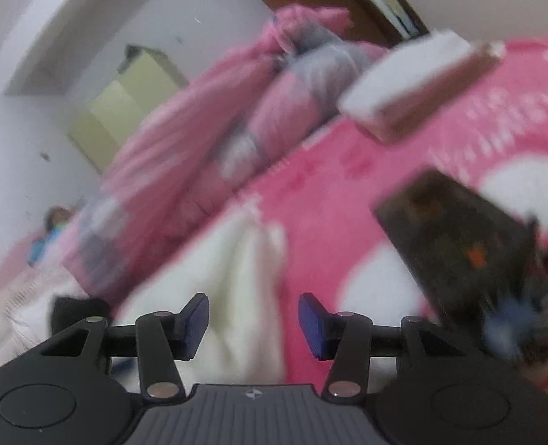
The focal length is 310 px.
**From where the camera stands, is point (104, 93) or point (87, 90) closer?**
point (104, 93)

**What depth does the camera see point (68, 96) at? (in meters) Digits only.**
2.5

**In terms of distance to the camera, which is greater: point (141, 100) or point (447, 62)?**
point (141, 100)

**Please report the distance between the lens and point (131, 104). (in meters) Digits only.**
2.2

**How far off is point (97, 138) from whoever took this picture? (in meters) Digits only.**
2.3

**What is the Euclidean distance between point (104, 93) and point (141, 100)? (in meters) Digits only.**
0.3

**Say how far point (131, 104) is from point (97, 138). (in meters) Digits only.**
0.4

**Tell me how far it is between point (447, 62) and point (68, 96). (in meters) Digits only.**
3.3

